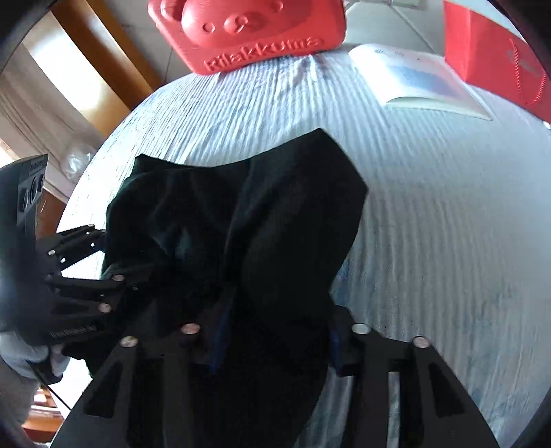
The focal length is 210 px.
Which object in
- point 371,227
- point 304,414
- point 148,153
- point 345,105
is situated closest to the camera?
point 304,414

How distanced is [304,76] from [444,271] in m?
0.275

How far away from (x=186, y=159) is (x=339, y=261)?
19.5cm

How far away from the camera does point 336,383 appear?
93 mm

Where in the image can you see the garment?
(241, 213)

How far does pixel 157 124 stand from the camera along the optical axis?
29.6cm

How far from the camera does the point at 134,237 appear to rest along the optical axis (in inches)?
5.52

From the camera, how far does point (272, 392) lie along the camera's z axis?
9.4 centimetres

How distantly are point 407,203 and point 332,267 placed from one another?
0.073 meters

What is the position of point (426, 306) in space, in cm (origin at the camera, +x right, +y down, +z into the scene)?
(9.0, 4.3, 9.7)

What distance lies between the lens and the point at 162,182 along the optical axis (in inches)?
6.25

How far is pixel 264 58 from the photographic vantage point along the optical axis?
0.261 metres

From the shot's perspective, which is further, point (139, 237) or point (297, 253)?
point (139, 237)

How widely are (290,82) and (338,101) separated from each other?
85 millimetres

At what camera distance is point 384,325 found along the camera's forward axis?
0.102 m

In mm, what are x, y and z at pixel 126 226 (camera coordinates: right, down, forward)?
(-114, -6, 136)

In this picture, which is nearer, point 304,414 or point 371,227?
point 304,414

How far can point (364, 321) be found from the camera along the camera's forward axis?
0.350ft
